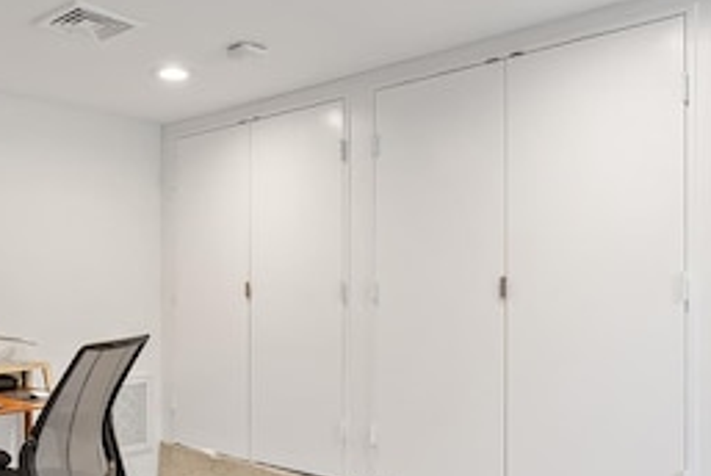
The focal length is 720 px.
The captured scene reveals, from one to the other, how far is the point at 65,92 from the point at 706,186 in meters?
2.99

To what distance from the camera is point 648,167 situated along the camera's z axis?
8.61ft

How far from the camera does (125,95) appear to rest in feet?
12.3

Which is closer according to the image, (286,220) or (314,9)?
(314,9)

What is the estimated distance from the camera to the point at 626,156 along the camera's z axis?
8.79ft

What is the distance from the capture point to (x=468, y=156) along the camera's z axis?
3.08 m

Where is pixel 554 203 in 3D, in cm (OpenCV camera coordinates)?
(75, -12, 282)

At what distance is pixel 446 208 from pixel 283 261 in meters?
1.01

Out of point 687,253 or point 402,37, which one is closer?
point 687,253

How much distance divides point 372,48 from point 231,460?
2258 mm

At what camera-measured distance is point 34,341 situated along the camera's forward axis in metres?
3.68

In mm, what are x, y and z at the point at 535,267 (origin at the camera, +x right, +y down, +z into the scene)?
(692, 124, 2850)

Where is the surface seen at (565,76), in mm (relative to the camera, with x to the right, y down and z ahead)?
(789, -603, 2837)

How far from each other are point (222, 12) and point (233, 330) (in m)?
1.87

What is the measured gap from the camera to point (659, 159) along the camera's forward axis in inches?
102

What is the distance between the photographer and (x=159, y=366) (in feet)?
14.1

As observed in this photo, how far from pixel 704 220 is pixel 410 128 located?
1.29m

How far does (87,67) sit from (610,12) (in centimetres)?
222

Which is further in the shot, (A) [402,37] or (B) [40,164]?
(B) [40,164]

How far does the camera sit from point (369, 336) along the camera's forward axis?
336 centimetres

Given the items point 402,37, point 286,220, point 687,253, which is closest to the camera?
point 687,253

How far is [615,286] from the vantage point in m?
2.66

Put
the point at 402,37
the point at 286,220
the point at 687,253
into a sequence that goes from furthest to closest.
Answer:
the point at 286,220, the point at 402,37, the point at 687,253
